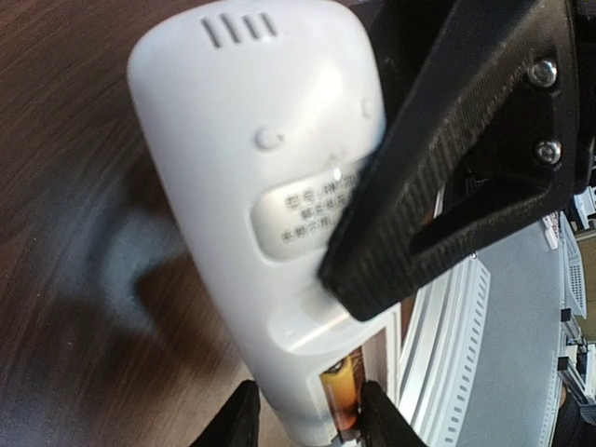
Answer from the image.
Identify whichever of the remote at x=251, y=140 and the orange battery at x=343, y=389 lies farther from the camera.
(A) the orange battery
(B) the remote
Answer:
A
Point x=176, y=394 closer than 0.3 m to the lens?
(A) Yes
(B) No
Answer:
A
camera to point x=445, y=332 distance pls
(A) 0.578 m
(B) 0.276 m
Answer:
B
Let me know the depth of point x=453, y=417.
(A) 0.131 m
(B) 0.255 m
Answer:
B
